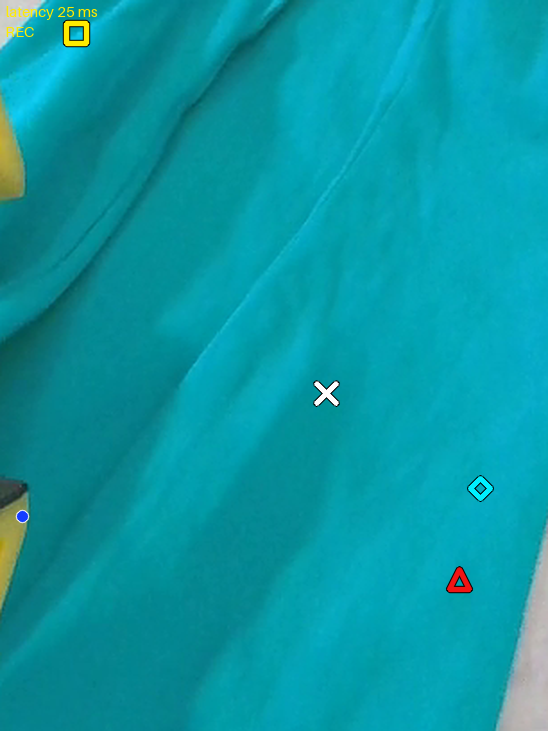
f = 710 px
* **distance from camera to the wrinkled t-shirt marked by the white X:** 20.0 centimetres
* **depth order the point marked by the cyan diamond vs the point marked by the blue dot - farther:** The point marked by the cyan diamond
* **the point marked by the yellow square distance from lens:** 23.6 centimetres
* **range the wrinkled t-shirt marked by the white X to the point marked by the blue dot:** 12.2 centimetres
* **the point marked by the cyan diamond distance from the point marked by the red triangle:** 2.5 centimetres
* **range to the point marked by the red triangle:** 18.5 centimetres
